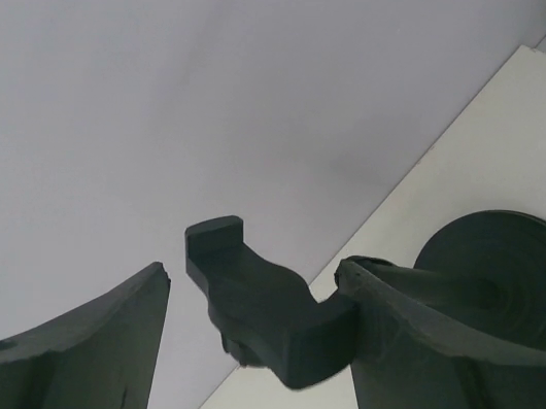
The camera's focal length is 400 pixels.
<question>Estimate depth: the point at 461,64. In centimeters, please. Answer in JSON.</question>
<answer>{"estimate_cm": 28.5}</answer>
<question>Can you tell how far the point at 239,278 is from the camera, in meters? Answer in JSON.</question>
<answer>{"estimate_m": 0.143}</answer>
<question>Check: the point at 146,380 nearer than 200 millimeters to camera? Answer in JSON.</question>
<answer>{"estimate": true}</answer>
